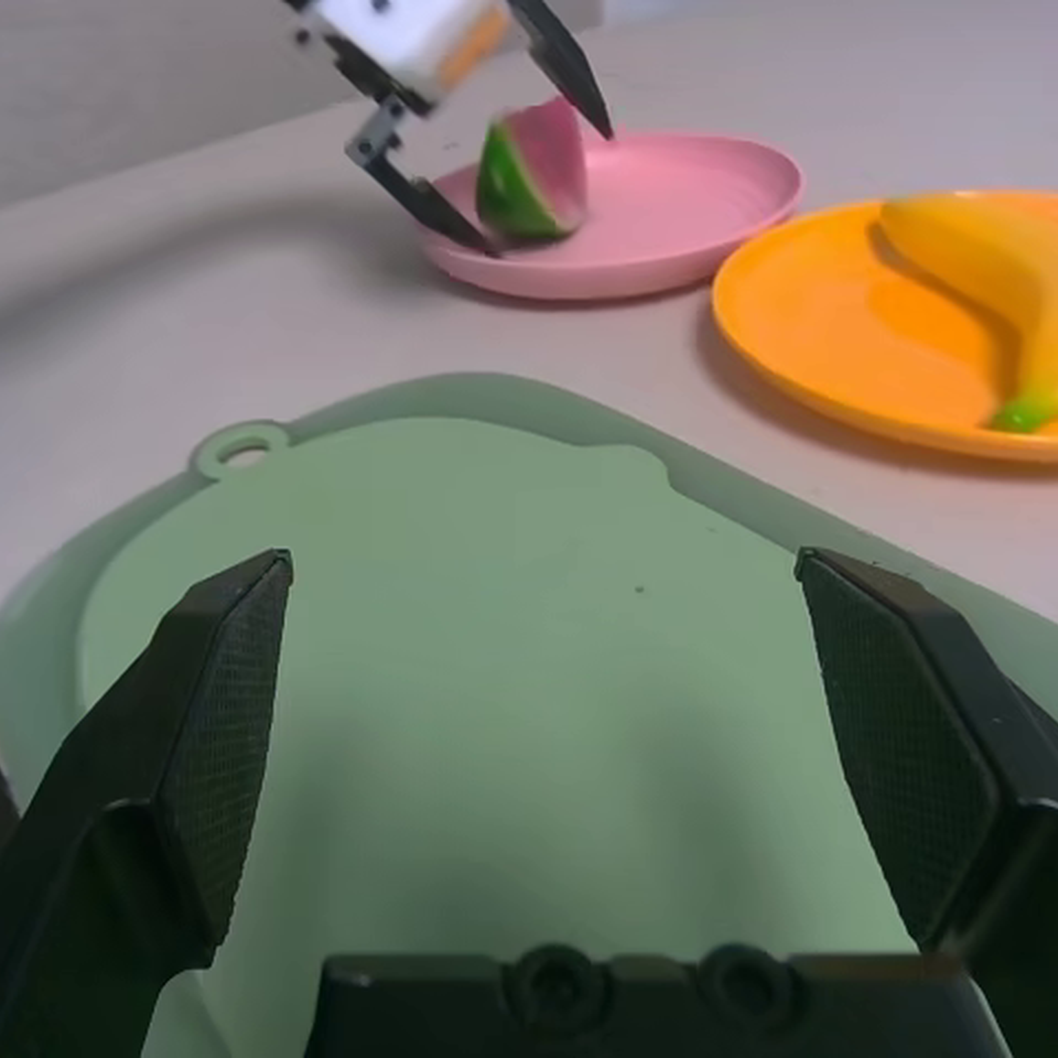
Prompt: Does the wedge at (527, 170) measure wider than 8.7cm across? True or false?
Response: False

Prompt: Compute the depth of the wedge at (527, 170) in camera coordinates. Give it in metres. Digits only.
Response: 0.403

